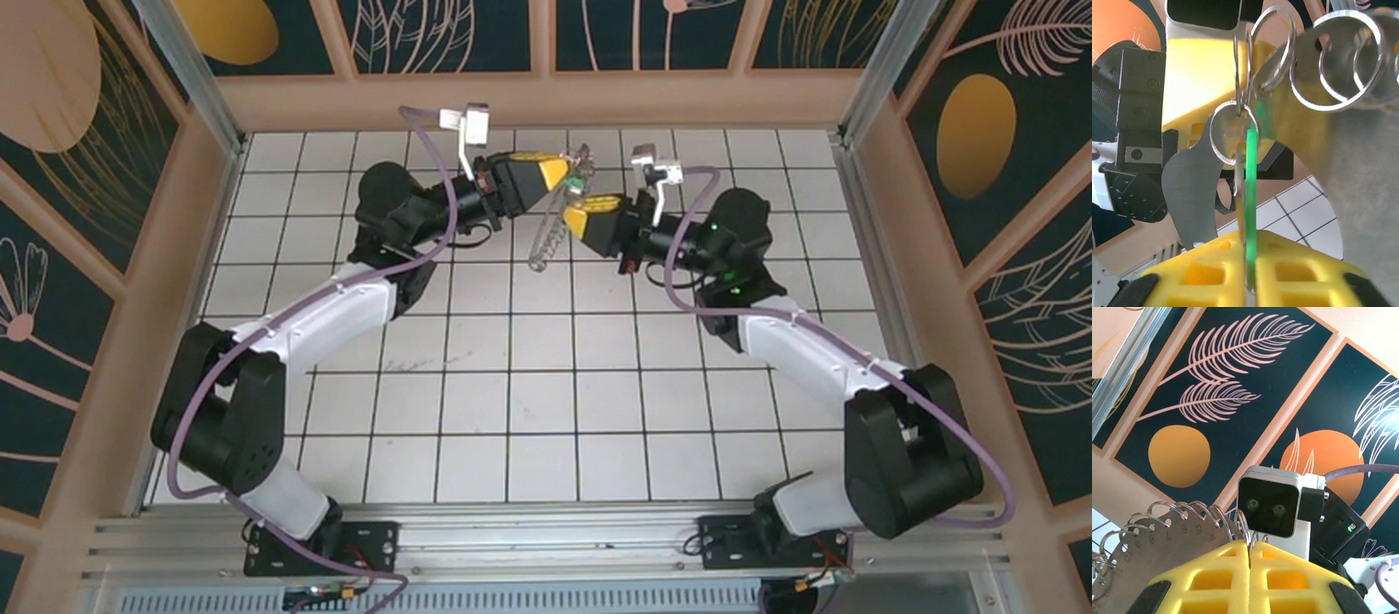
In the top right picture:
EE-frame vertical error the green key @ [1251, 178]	up 3.3 cm
